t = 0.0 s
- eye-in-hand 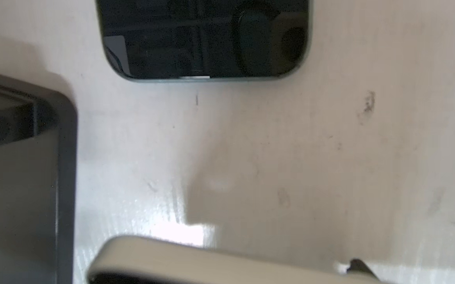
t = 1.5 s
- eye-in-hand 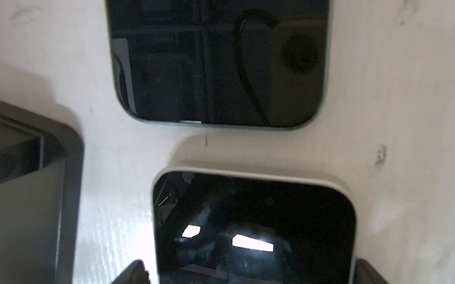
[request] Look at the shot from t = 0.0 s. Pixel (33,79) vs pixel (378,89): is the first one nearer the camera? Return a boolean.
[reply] false
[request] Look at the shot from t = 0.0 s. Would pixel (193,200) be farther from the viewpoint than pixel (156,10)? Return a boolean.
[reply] true
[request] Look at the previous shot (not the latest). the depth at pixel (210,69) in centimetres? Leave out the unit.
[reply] 8.8
